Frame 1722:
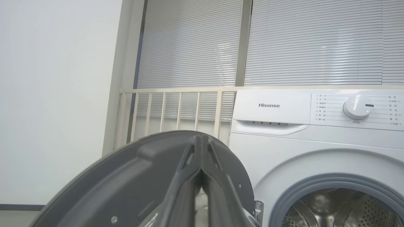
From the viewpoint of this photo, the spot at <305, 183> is 456 millimeters away.
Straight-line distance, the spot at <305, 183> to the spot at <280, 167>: 68 millimeters.
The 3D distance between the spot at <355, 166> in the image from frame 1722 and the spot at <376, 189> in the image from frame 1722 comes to 58 millimeters.
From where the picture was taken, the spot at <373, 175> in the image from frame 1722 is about 396 millimeters away.
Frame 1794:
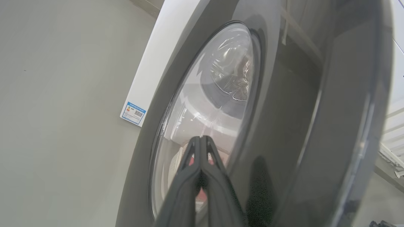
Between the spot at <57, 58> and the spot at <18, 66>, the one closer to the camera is the spot at <18, 66>.
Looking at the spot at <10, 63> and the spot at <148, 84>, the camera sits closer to the spot at <148, 84>.
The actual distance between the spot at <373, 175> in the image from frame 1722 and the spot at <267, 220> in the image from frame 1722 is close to 271 millimeters.
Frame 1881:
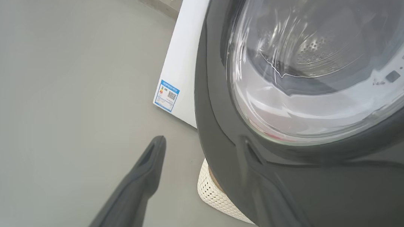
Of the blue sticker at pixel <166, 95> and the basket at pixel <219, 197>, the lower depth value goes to the basket.
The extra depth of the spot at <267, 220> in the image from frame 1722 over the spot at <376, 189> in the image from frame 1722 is 96 millimeters.
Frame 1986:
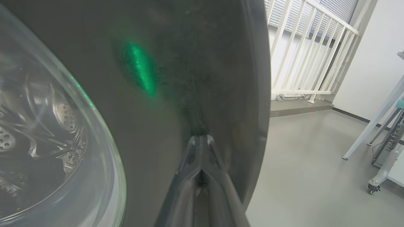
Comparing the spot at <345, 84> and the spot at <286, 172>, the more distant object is the spot at <345, 84>.
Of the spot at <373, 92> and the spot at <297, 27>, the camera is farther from the spot at <373, 92>.
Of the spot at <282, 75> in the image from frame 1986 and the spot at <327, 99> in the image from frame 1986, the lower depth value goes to the spot at <282, 75> in the image from frame 1986.
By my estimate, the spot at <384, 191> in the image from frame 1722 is 381 millimeters from the camera.
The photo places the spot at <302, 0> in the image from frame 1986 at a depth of 1249 millimeters.
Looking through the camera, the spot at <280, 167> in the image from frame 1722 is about 490 millimeters away.
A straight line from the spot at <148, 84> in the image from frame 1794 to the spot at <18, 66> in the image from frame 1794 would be 549 millimeters long.
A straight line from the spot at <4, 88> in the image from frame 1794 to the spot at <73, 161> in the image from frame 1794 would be 348 millimeters long.
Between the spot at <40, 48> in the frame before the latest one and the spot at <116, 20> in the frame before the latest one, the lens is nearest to the spot at <40, 48> in the frame before the latest one.
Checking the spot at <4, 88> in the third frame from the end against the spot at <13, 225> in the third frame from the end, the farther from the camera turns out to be the spot at <4, 88> in the third frame from the end.
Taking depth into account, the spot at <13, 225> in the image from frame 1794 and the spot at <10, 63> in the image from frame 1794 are 564 millimeters apart.
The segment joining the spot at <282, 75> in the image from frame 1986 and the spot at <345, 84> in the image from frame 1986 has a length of 876 millimeters.
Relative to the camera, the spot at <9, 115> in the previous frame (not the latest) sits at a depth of 475 millimeters.
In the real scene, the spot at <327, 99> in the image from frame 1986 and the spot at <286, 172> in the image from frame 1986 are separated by 1511 millimeters, point to point.
